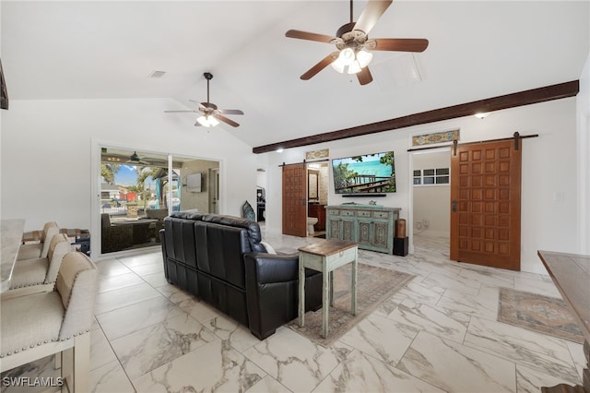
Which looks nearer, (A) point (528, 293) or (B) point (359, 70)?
(B) point (359, 70)

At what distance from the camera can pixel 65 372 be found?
140cm

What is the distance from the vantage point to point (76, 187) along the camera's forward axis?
409 centimetres

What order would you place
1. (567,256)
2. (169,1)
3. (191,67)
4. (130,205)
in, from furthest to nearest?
(130,205), (191,67), (169,1), (567,256)

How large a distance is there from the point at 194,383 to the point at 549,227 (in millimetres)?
4953

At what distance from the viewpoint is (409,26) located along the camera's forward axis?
2684mm

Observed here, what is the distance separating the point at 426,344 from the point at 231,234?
186 centimetres

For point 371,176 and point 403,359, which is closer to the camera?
point 403,359

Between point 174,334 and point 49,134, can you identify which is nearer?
point 174,334

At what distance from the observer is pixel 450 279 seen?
11.1 ft

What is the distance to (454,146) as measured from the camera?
14.0 ft

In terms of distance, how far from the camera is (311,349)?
1859 mm

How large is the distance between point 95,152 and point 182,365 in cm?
431

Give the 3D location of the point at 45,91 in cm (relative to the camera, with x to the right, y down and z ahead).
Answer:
(-366, -154, 345)

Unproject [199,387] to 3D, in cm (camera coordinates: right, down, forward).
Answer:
(-61, 121, 149)

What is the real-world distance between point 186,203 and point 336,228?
3748 mm

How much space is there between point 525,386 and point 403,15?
3395 millimetres

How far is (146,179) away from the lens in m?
5.20

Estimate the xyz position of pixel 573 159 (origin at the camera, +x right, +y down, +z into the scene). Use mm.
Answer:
(3914, -524, 3293)

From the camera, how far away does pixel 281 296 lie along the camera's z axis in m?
2.05

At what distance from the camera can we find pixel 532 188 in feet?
11.9

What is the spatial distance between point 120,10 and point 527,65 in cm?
440

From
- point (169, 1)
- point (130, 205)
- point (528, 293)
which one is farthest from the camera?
point (130, 205)
